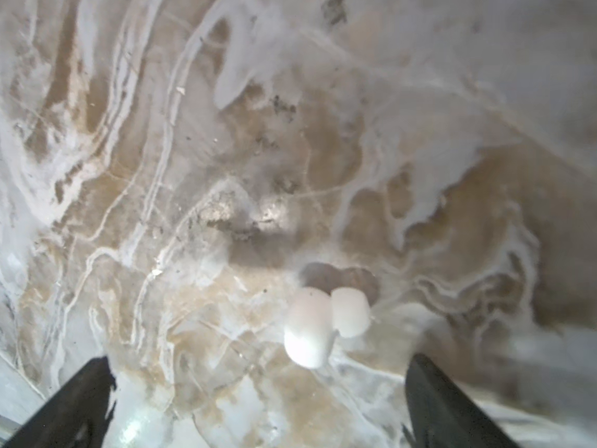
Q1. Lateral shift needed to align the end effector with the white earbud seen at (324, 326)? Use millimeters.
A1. right 20

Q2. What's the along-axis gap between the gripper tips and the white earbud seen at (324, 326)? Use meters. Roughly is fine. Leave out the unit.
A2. 0.01

